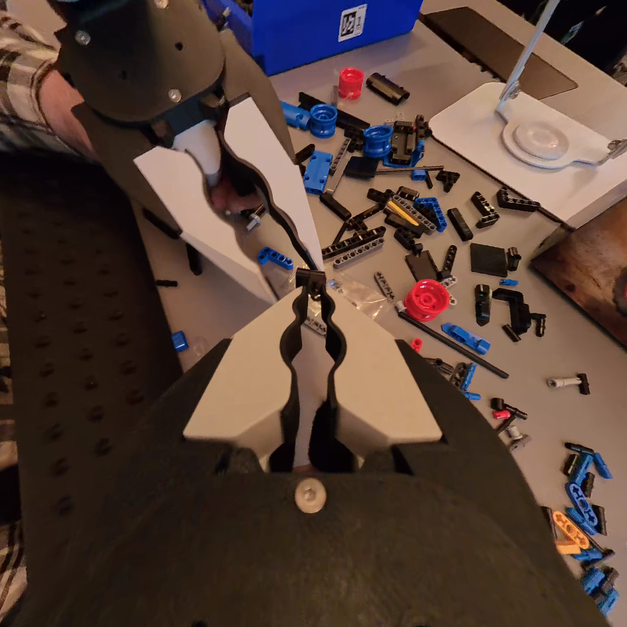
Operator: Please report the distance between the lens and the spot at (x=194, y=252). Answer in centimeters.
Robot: 23.2
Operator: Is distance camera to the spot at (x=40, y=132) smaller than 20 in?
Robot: yes
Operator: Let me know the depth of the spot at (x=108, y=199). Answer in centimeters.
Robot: 24.0
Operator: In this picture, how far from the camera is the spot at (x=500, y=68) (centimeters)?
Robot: 38.5
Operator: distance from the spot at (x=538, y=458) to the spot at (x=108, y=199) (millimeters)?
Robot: 407
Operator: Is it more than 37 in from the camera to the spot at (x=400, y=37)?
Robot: no
